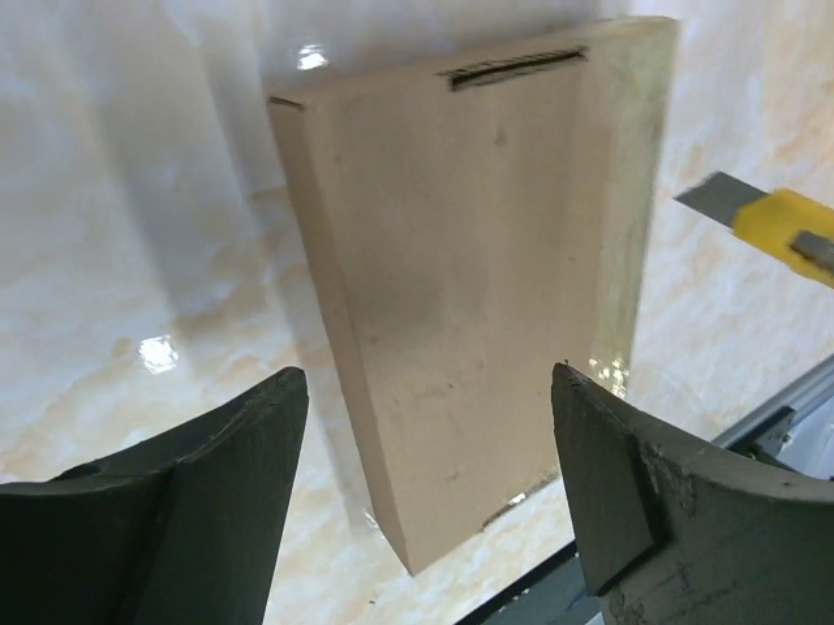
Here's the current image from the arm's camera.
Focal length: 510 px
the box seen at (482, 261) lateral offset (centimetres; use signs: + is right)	2
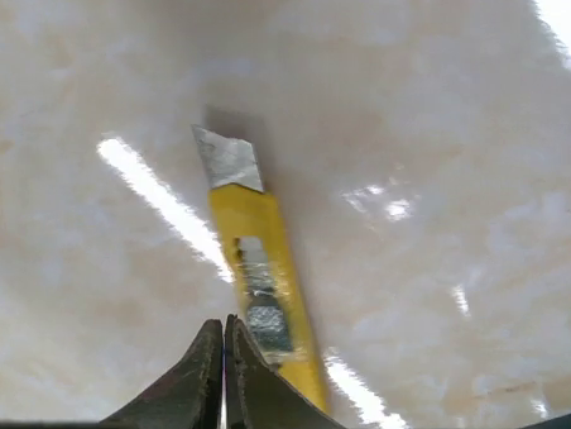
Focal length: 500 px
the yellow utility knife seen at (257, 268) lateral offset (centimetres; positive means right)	1
